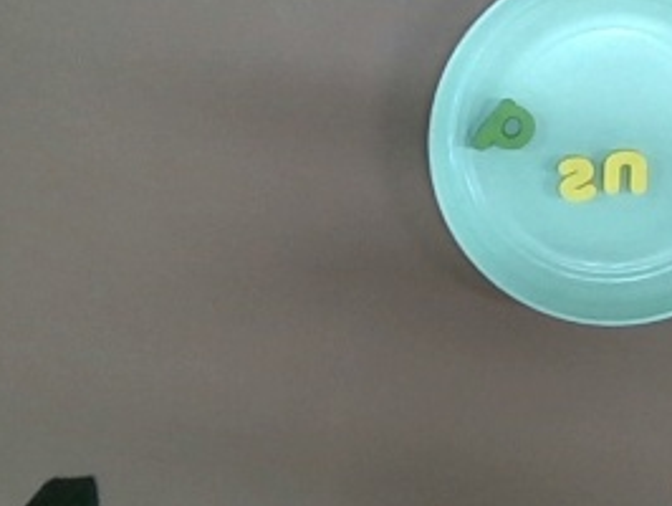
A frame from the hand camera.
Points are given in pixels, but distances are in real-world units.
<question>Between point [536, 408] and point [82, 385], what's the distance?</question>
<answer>roughly 26.9 cm</answer>
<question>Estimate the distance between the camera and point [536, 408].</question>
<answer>roughly 57.1 cm</answer>
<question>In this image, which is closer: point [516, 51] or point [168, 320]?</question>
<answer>point [516, 51]</answer>
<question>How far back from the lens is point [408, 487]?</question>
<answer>roughly 59.8 cm</answer>
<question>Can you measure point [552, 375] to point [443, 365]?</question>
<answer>roughly 6.3 cm</answer>
